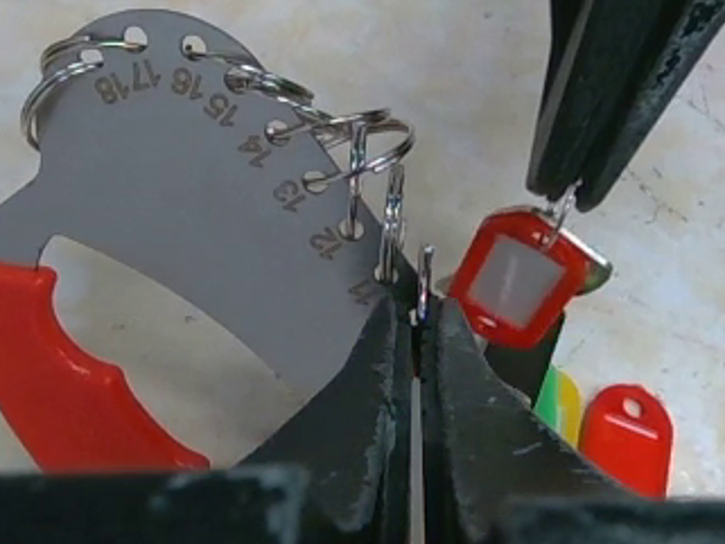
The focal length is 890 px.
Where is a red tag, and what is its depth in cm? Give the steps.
Position in the image: (527, 265)
Edges: (472, 241), (559, 312)
Apparent span = √((559 - 472)² + (312 - 241)²) = 112 px
Actual span ≈ 2.1 cm
Distance from the camera = focal length × actual span / apparent span = 890 × 2.1 / 112 = 16.7 cm
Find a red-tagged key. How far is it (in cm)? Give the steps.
Position in the image: (626, 434)
Edges: (580, 433), (672, 444)
Apparent span = √((672 - 580)² + (444 - 433)²) = 93 px
Actual span ≈ 2.3 cm
Distance from the camera = focal length × actual span / apparent span = 890 × 2.3 / 93 = 22.0 cm
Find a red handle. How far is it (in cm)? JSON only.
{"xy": [71, 405], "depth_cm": 16.3}
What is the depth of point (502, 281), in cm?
15.9
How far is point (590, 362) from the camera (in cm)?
23.5
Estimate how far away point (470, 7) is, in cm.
29.8
